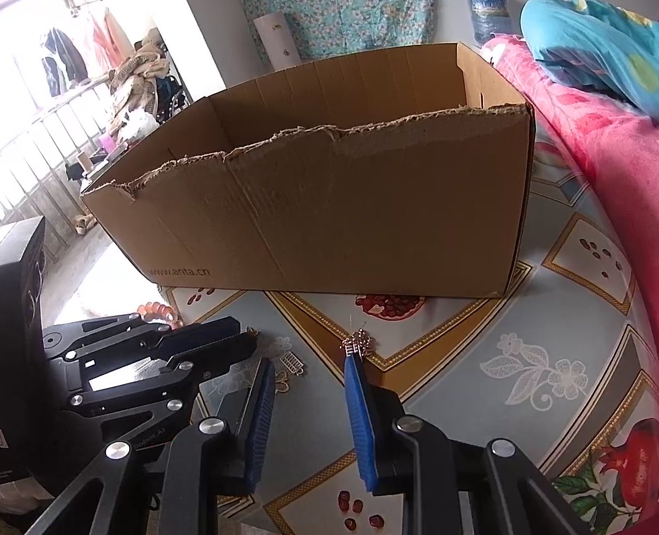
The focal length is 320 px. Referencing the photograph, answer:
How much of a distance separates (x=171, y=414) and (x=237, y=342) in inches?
2.58

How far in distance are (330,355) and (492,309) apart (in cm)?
9.9

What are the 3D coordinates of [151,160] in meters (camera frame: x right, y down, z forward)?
(-0.173, -0.109, 0.265)

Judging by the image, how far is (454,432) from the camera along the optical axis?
5.02 inches

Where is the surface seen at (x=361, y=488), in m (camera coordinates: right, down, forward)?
(0.017, 0.101, 0.120)

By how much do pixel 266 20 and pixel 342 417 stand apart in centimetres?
219.0

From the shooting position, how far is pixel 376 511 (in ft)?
0.36

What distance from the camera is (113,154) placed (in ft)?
4.28

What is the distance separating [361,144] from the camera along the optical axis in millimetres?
123

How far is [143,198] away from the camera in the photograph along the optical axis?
0.18 metres

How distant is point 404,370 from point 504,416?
0.06 m

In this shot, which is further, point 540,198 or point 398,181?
point 540,198

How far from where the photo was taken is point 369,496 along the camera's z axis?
0.12 meters

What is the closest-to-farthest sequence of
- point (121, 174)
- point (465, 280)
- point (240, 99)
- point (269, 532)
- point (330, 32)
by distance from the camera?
1. point (269, 532)
2. point (465, 280)
3. point (121, 174)
4. point (240, 99)
5. point (330, 32)

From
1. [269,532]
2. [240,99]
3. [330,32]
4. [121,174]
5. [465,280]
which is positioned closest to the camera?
[269,532]

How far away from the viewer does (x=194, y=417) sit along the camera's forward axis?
0.17m

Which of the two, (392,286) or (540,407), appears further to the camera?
(392,286)

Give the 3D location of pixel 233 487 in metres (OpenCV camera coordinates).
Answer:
(-0.023, 0.054, 0.062)

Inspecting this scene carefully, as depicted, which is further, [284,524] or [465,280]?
[465,280]

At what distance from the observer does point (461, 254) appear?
154 mm

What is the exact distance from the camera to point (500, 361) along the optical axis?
0.473ft

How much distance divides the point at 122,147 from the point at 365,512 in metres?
1.79

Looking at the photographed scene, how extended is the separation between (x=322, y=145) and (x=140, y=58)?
2345 millimetres
